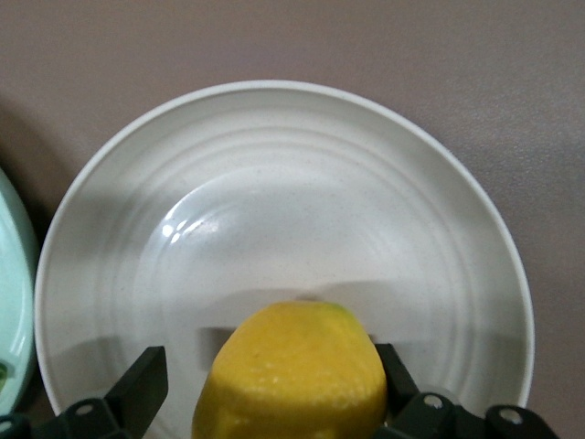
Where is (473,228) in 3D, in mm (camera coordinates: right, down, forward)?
(67, 3, 131)

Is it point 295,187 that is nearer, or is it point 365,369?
point 365,369

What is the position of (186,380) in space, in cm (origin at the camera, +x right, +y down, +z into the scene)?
(-4.9, 7.3, 16.1)

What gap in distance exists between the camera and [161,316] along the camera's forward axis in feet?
0.52

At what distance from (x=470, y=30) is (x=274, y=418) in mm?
158

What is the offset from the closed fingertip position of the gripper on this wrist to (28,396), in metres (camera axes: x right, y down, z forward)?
(-0.127, 0.031, 0.018)

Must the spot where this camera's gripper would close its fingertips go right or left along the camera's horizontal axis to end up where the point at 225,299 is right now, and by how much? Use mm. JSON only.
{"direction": "left", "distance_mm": 20}

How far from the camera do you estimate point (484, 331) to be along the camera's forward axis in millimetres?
137

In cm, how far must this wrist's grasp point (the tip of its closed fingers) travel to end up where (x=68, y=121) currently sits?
14.3

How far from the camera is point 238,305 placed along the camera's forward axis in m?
0.16

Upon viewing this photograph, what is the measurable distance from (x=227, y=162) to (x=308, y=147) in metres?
0.03

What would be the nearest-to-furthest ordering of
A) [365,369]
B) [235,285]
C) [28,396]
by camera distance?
1. [365,369]
2. [235,285]
3. [28,396]

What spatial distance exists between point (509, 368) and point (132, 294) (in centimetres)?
15.5

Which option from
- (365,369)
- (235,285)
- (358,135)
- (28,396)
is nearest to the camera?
(365,369)

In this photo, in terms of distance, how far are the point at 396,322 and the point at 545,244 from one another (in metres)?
0.07

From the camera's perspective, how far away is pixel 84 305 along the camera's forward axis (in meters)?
0.15

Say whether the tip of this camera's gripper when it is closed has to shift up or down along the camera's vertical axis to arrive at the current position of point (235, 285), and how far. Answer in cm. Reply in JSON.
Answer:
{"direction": "up", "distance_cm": 3.1}

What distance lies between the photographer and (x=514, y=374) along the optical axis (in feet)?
0.42

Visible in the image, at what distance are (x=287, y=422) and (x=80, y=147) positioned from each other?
0.15 m

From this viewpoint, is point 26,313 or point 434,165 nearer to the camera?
point 434,165

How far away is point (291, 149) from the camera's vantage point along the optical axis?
14.2cm

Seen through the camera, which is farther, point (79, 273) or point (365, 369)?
point (79, 273)

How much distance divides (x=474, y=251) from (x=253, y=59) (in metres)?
0.12

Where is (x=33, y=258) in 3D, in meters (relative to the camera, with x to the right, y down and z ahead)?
(-0.110, 0.016, 0.148)

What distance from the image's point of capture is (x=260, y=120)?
0.456 feet

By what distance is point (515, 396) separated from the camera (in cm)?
12.8

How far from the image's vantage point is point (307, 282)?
151 mm
